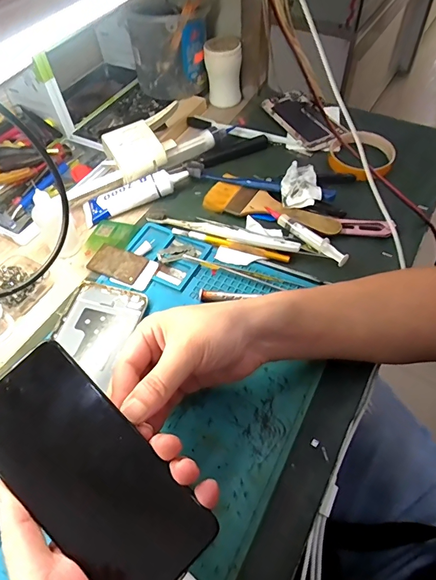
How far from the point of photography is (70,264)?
44.1 cm

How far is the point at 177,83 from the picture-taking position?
0.587 metres

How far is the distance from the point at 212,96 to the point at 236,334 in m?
0.475

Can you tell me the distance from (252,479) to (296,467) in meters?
0.036

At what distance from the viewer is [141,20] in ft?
1.727

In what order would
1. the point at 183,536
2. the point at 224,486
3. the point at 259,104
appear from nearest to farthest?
the point at 183,536 < the point at 224,486 < the point at 259,104

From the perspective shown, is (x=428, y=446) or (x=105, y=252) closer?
(x=105, y=252)

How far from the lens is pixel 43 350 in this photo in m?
0.247

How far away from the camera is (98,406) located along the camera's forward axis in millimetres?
243

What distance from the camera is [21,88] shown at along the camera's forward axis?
541mm

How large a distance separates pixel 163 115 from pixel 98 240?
0.648 ft

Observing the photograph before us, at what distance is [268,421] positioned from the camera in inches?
12.90

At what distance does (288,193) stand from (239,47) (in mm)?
254

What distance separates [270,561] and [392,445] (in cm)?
32.6

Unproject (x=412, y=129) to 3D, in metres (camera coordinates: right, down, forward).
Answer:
(0.273, -0.226, 0.553)

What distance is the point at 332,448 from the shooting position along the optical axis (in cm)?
31.4

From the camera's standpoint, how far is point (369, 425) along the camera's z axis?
541 mm

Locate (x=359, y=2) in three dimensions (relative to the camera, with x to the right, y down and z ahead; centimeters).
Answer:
(34.9, -70.9, 96.8)

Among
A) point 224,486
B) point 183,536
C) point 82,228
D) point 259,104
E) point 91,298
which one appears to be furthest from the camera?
point 259,104

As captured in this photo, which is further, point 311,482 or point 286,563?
point 311,482

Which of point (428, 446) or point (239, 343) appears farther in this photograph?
point (428, 446)

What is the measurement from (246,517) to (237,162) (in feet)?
1.422

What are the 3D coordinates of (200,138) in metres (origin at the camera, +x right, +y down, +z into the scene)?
(-0.022, -0.198, 0.513)
